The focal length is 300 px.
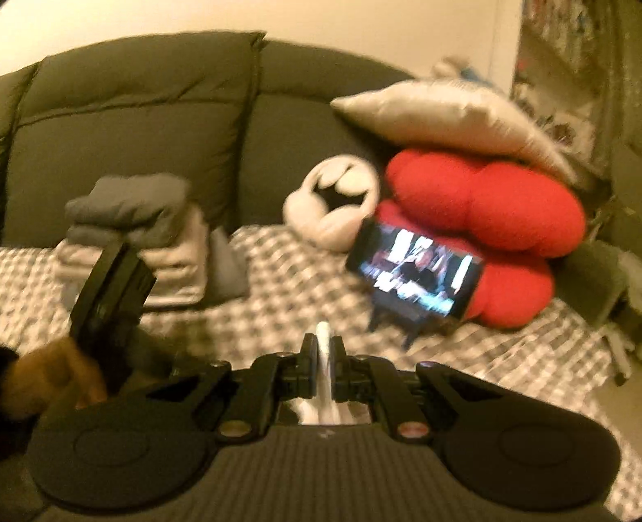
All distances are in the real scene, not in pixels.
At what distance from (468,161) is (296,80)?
16.44 inches

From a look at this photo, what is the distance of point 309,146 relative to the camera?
58.5 cm

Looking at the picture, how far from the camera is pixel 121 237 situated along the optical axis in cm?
28.7

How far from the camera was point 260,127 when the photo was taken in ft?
1.864

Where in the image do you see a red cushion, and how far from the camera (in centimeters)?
(486, 209), 34.3 centimeters

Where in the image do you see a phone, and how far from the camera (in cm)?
(416, 271), 34.3 cm

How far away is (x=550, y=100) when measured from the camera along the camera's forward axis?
1.166 meters

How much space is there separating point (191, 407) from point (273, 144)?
58.4 centimetres

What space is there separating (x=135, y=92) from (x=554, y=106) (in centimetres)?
194.3

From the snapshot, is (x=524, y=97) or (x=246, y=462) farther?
(x=524, y=97)

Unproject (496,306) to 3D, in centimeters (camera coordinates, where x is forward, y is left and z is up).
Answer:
(37.0, -24.4, -6.2)

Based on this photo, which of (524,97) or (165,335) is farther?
(524,97)

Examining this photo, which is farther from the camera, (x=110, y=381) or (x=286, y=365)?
(x=110, y=381)

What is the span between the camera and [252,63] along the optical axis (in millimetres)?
543

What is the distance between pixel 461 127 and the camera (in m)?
0.337

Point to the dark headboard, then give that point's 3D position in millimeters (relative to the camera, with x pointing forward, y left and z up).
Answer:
(138, 107), at (450, 347, 295)

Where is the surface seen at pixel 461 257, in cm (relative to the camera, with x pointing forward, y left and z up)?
(31.9, -15.9, 0.5)

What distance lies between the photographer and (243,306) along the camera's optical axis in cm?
39.3

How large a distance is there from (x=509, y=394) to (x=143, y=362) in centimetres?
19.9

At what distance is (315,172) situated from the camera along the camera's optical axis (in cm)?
56.1
